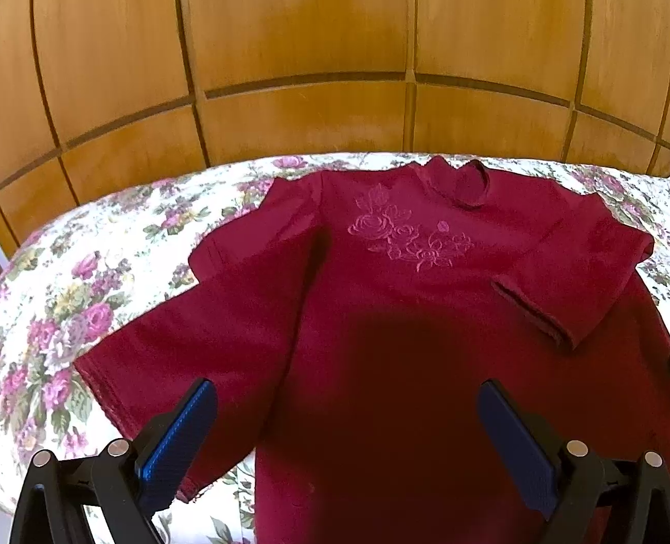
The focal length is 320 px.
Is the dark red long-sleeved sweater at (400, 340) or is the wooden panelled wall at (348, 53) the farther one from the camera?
the wooden panelled wall
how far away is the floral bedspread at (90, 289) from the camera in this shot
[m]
about 0.304 metres
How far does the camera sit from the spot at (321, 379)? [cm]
about 20.1 centimetres
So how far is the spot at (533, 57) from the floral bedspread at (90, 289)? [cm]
about 81.1 centimetres
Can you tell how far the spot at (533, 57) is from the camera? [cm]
about 41.6 centimetres
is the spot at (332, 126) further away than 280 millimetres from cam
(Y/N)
Y
